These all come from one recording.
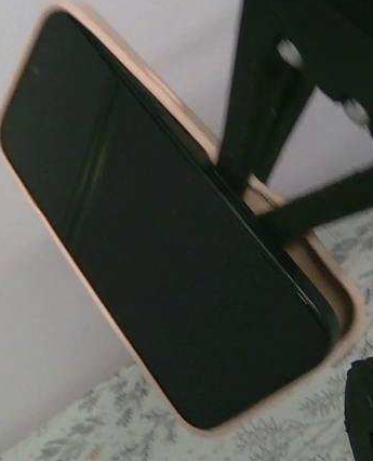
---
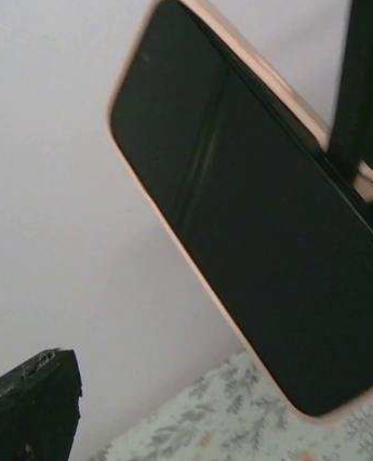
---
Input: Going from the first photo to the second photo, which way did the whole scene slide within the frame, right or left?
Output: Right.
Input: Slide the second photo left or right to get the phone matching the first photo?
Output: Left.
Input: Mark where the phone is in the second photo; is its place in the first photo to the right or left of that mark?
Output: Left.
